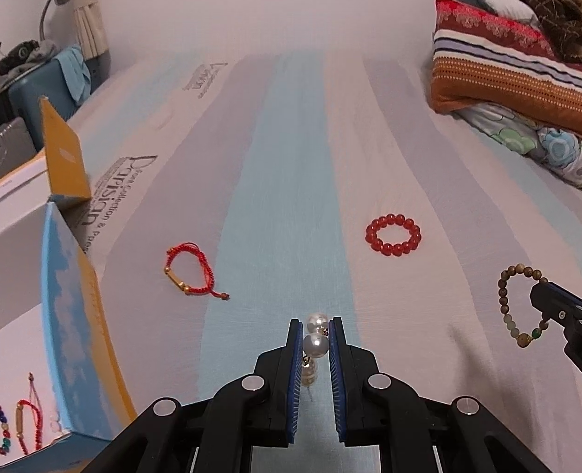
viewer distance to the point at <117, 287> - 28.4 centimeters.
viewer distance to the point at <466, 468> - 3.7 centimeters.
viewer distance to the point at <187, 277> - 29.4 centimeters.
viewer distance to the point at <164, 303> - 27.2 centimeters.
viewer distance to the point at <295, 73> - 80.8 centimeters.
